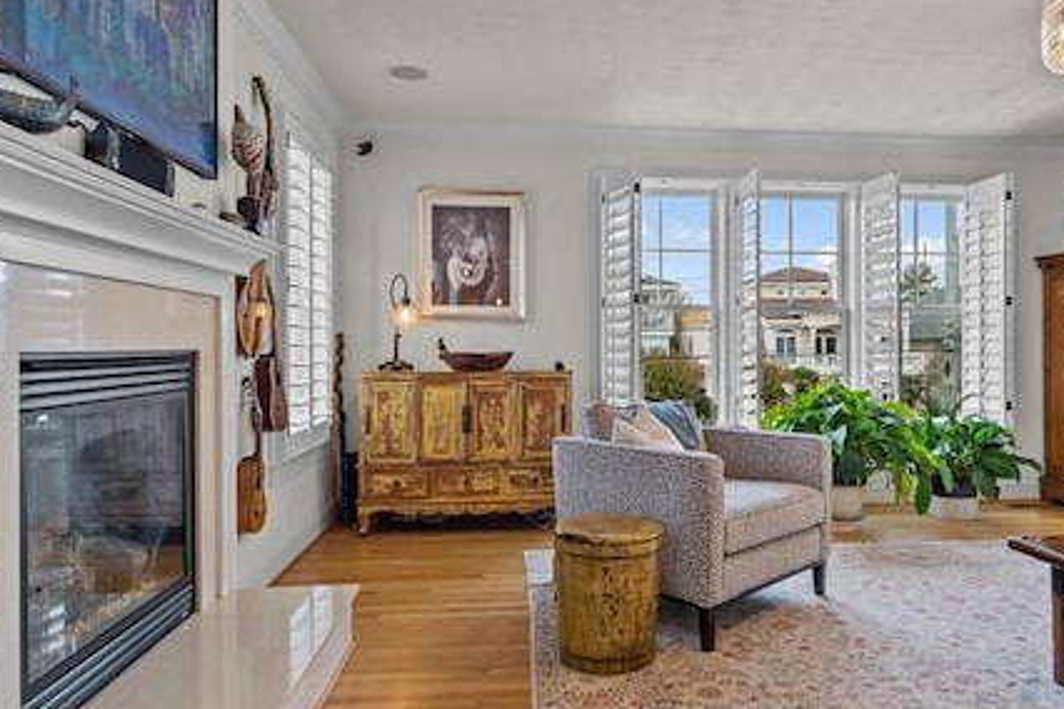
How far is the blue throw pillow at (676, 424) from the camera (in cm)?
346.5
